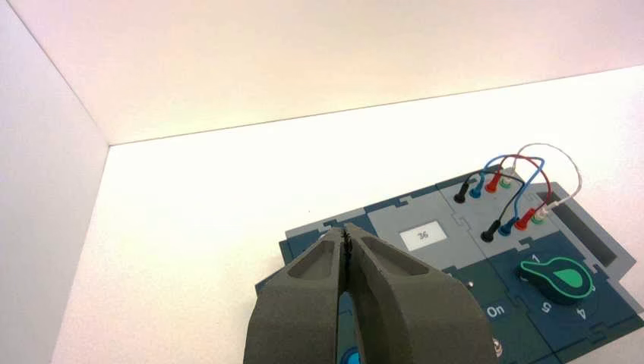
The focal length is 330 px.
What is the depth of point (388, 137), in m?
0.596
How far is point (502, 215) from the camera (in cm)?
37.4
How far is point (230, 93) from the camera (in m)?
0.577
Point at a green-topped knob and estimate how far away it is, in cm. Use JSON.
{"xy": [560, 276], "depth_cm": 31.9}
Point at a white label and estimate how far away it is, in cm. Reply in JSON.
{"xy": [423, 235], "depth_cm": 37.8}
